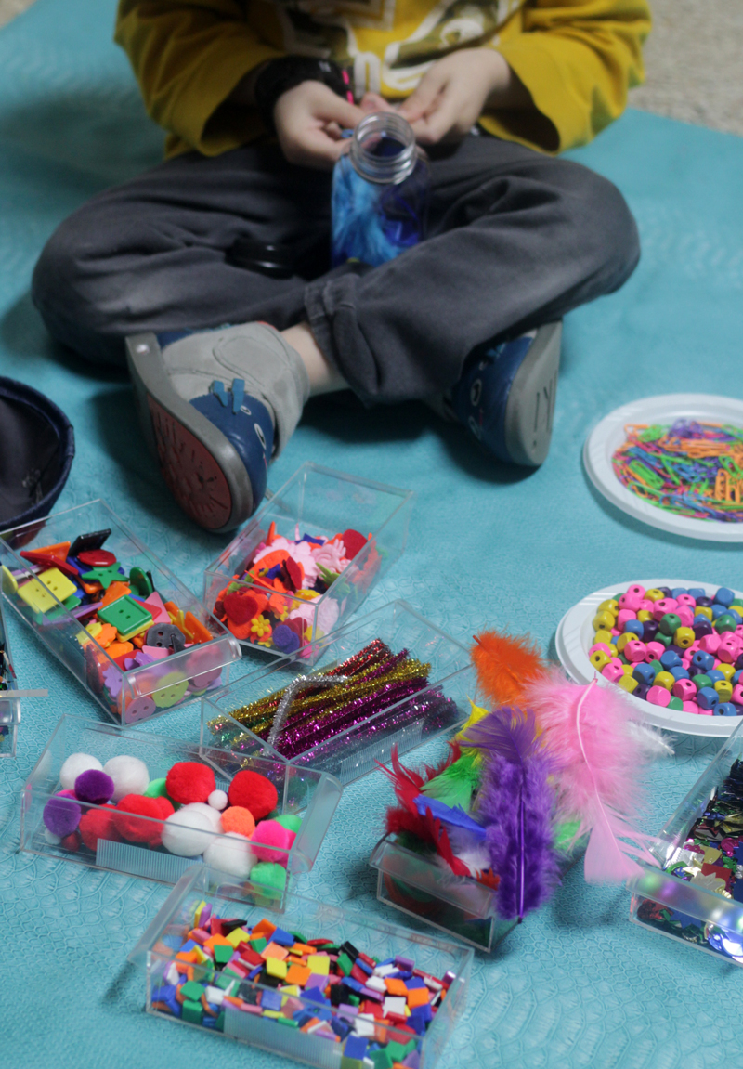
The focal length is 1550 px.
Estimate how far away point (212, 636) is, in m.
0.922
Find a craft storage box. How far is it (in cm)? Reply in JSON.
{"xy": [158, 760], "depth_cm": 88.0}
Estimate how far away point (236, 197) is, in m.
1.175
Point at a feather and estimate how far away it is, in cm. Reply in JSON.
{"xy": [595, 771], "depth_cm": 83.4}
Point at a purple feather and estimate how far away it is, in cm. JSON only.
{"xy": [516, 809], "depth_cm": 80.2}
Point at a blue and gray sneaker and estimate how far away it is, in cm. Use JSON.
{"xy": [210, 415], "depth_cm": 100.0}
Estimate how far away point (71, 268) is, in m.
1.101
